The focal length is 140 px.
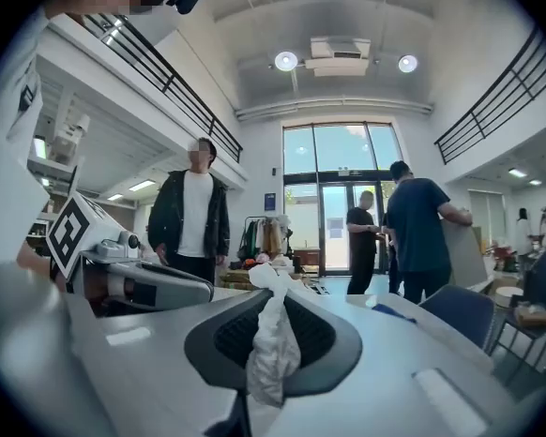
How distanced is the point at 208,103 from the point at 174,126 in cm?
159.1

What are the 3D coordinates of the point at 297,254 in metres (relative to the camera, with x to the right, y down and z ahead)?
(0.544, 0.798, 3.031)

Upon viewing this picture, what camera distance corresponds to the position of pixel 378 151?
10.201 feet

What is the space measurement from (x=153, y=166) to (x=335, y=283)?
14.813 feet

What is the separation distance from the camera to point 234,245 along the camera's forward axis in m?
3.477

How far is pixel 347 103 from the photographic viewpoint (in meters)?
2.933

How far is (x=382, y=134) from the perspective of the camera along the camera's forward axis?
3.111 m

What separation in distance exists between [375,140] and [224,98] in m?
4.302

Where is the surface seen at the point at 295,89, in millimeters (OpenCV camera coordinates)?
(565, -3453, 2994)

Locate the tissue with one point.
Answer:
[272, 346]

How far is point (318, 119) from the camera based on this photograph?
138.60 inches

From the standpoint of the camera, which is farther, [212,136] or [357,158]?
[357,158]

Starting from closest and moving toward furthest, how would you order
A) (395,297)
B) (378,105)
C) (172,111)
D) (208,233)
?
1. (395,297)
2. (208,233)
3. (172,111)
4. (378,105)

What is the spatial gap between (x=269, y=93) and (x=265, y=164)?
2.537 metres

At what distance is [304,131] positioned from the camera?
3.791m

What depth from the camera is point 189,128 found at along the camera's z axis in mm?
1753

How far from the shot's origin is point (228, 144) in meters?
3.322

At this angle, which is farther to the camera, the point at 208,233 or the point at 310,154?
the point at 310,154
